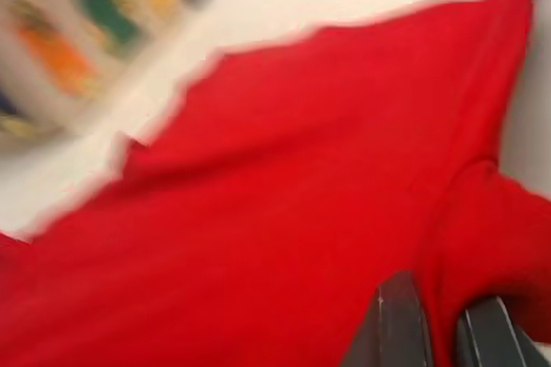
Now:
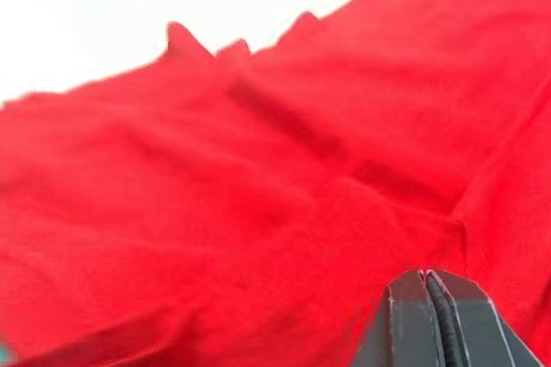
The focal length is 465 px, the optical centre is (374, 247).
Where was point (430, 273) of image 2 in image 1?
moved
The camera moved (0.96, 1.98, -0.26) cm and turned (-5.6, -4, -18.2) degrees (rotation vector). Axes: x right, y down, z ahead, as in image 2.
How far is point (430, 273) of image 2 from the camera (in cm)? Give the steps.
Same point in image 1: it moved, so can't triangulate
Depth by eye: about 9.1 cm
